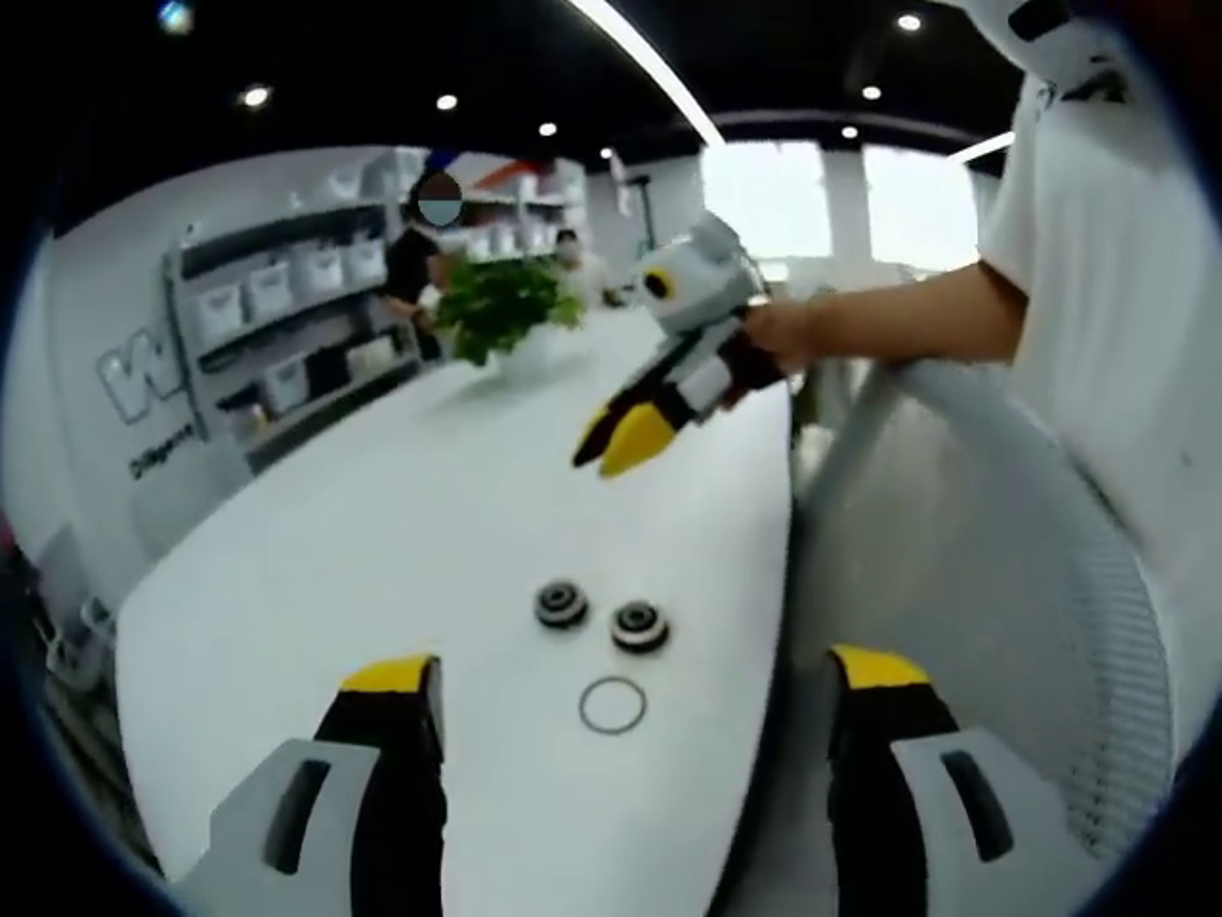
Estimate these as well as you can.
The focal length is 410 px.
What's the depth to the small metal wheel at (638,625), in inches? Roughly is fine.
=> 11 in.
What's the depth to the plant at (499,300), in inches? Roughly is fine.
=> 31 in.
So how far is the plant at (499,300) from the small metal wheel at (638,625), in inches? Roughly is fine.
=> 30 in.
